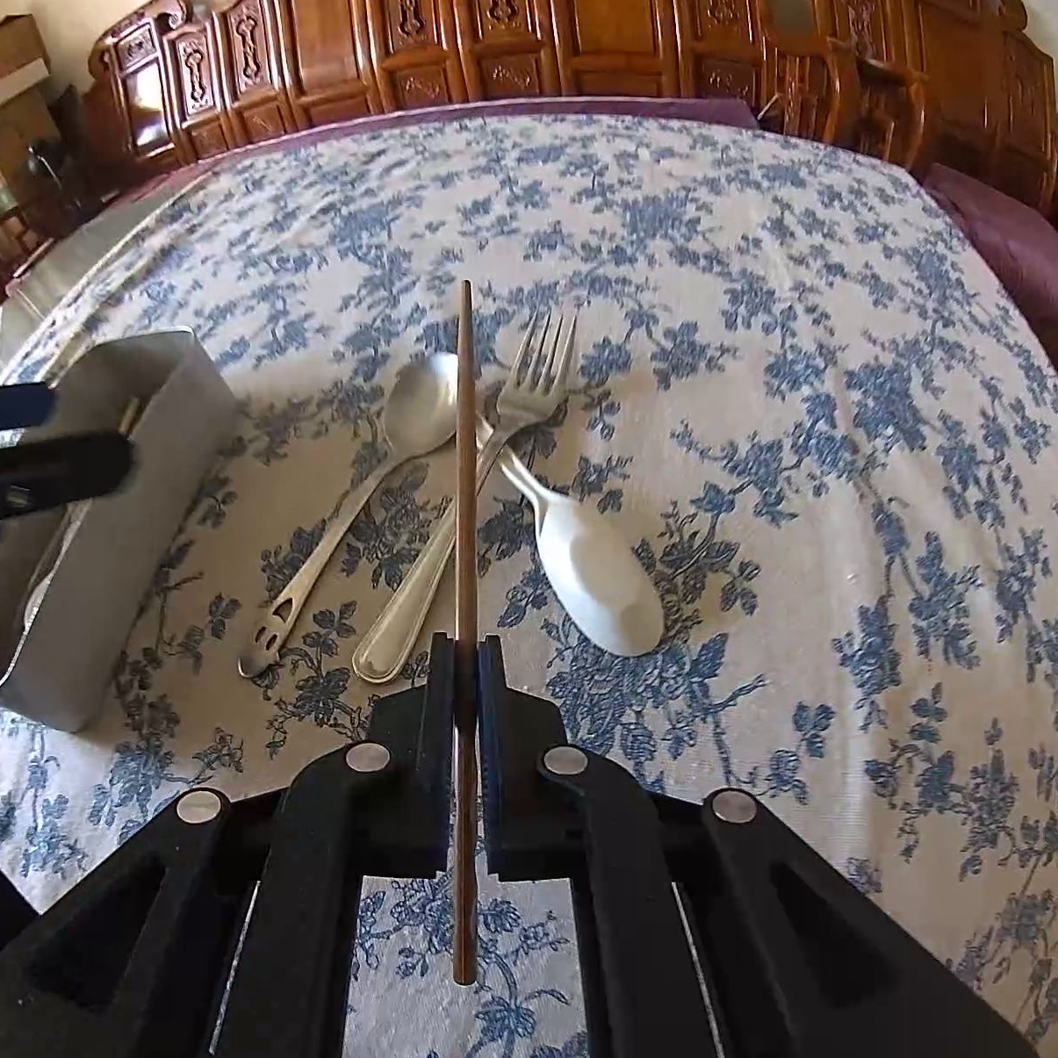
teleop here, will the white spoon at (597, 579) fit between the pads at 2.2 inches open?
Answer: Yes.
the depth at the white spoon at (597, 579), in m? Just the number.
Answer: 0.175
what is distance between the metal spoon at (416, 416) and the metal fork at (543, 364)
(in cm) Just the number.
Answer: 6.7
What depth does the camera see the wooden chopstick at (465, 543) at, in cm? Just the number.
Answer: 14.6
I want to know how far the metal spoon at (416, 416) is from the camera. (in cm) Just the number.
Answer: 25.0
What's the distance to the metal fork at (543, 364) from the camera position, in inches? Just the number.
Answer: 10.0
